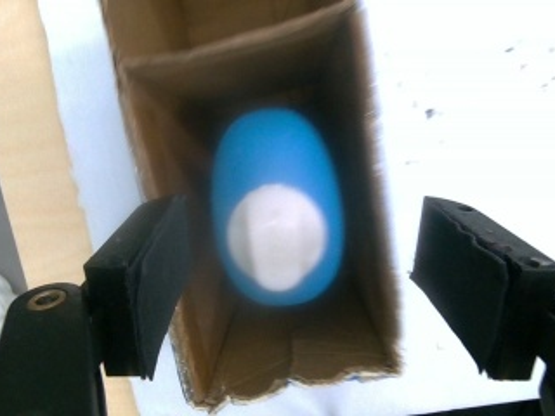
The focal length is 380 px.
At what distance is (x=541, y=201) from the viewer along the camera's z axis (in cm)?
31.0

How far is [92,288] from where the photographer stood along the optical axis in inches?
2.69

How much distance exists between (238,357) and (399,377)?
199 mm

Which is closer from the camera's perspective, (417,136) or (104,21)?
(104,21)

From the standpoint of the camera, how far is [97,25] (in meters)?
0.312

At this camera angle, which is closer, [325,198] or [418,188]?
[325,198]

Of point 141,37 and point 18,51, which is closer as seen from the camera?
point 141,37

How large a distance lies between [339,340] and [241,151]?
10.2 centimetres

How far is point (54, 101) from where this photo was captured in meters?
0.328

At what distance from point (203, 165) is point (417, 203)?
17.8 cm

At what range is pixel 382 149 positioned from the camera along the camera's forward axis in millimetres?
309

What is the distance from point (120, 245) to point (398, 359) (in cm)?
13.0

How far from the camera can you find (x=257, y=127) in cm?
17.1

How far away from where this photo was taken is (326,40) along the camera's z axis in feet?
0.563

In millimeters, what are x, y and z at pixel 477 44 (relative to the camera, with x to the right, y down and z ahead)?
(157, -128, 298)

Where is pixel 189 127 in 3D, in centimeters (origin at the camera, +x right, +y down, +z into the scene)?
(-5.3, -4.9, 22.8)

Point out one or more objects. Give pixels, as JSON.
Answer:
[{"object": "white cap", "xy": [276, 236]}]

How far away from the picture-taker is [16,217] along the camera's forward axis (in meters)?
0.349
